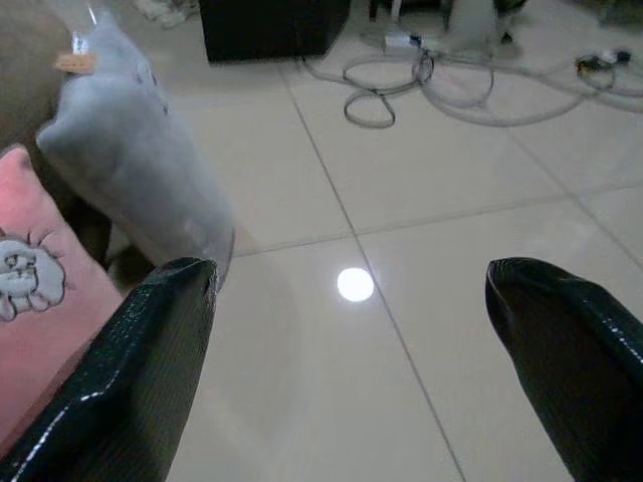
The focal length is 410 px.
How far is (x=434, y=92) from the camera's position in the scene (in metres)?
1.213

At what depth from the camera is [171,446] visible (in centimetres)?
7.4

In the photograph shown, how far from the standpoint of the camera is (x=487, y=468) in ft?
1.819

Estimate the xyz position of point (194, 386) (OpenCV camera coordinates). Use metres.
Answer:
(-0.027, 0.031, 0.086)

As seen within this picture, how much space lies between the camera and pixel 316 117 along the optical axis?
1088 millimetres

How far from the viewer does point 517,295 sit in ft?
0.292

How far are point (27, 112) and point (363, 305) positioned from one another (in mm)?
549

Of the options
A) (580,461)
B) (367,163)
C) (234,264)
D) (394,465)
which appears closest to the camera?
(580,461)

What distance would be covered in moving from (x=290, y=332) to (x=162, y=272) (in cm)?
60.5

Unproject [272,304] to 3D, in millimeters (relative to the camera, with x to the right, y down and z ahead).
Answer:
(-83, 115, 708)

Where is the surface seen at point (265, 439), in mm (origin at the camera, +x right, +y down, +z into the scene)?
(-75, 274, 558)

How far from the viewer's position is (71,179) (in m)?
0.459

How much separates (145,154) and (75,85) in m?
0.101

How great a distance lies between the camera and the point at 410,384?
62.7 centimetres

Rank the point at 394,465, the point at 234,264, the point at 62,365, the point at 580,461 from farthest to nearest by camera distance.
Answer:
the point at 234,264, the point at 394,465, the point at 62,365, the point at 580,461

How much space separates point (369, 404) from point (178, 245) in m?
0.369

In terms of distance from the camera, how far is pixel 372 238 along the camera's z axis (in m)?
0.822

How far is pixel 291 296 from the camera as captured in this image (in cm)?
72.3

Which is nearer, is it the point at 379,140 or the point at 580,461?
the point at 580,461

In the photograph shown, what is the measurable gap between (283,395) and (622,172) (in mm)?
971

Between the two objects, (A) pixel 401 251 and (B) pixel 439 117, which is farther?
(B) pixel 439 117

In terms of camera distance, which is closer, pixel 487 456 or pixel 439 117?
pixel 487 456

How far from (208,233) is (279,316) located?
0.599 ft
